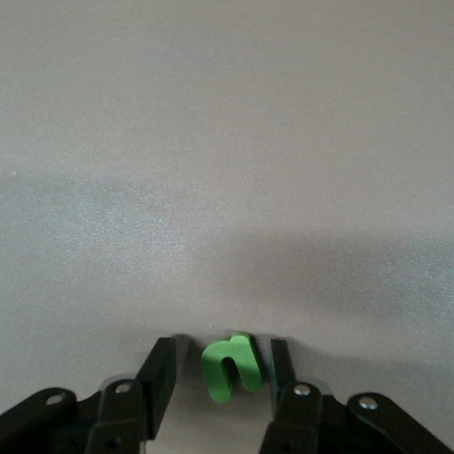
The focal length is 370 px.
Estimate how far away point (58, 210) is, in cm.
16.8
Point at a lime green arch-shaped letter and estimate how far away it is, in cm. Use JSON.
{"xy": [237, 349], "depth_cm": 15.2}
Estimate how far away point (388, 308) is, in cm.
15.6
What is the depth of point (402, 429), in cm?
9.7
